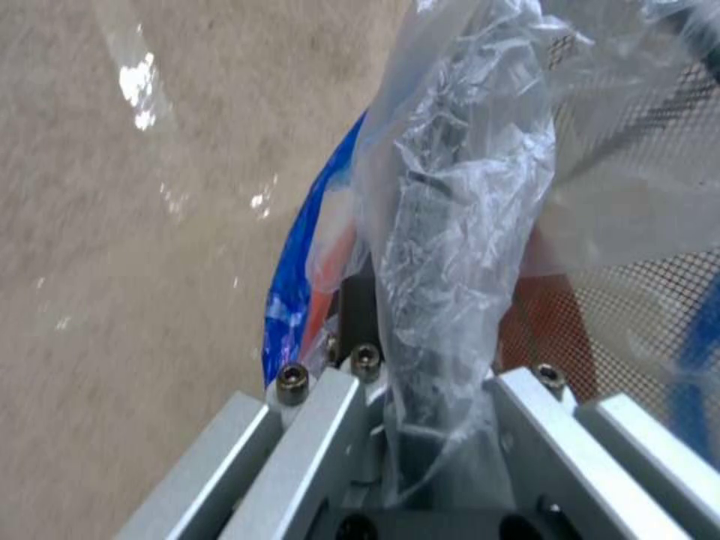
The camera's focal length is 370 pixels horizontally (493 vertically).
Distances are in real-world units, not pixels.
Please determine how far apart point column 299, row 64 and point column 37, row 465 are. Approximately 46 centimetres.
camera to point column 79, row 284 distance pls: Approximately 37 centimetres.
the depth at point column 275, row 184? Approximately 47 centimetres.
